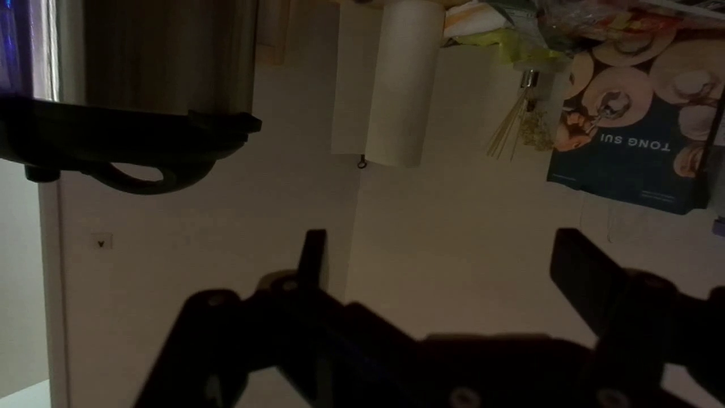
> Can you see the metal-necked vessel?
Yep.
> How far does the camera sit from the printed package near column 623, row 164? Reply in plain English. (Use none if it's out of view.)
The printed package near column 623, row 164 sits about 24.8 in away.
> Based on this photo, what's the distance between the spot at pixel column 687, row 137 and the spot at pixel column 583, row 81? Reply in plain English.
It's about 6.7 in.
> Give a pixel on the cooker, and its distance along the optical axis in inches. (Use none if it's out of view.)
column 153, row 63, 13.4 in
